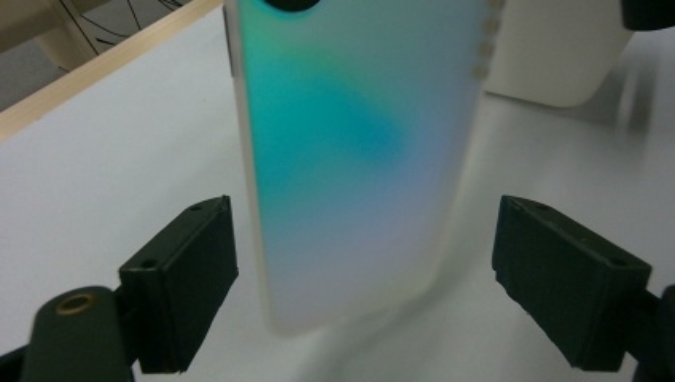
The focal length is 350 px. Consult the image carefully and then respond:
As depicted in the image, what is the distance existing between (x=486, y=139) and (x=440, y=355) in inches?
5.60

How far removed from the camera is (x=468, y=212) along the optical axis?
19.3 cm

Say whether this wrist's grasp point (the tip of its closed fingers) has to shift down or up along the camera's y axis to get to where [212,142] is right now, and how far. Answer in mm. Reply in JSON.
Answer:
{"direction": "up", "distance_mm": 42}

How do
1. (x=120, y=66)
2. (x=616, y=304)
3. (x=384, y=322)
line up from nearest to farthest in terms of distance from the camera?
(x=616, y=304) < (x=384, y=322) < (x=120, y=66)

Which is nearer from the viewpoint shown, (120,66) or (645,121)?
(645,121)

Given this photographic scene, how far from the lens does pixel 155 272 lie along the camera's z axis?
65mm

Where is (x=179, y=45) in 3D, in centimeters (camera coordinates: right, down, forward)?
(-16.3, -15.1, 35.7)

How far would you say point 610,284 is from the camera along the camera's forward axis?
0.06 m

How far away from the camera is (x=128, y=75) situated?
1.077ft

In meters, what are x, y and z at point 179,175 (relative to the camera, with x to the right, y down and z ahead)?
(-0.107, -0.010, 0.235)

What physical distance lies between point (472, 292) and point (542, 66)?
0.15 m

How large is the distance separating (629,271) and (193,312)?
88 mm

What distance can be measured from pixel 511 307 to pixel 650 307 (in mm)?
102

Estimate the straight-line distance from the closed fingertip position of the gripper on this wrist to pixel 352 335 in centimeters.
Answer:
7.5

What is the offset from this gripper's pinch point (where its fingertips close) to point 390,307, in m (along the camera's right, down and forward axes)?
(0.016, 0.049, 0.052)

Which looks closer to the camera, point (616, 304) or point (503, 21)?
point (616, 304)

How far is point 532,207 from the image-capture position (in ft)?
0.29

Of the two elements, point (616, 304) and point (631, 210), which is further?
point (631, 210)

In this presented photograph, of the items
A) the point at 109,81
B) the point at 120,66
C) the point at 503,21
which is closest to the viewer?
the point at 503,21

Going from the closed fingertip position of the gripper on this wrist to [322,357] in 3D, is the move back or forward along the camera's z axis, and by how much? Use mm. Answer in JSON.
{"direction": "forward", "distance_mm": 41}

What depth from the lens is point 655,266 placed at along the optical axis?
0.16m

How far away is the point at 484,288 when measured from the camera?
166 mm

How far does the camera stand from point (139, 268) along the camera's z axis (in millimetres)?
65

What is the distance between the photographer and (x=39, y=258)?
20.3cm

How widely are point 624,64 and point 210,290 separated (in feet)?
1.08

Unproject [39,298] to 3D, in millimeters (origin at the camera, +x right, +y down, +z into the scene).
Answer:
(-162, 59, 186)

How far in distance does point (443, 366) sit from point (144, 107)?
293 millimetres
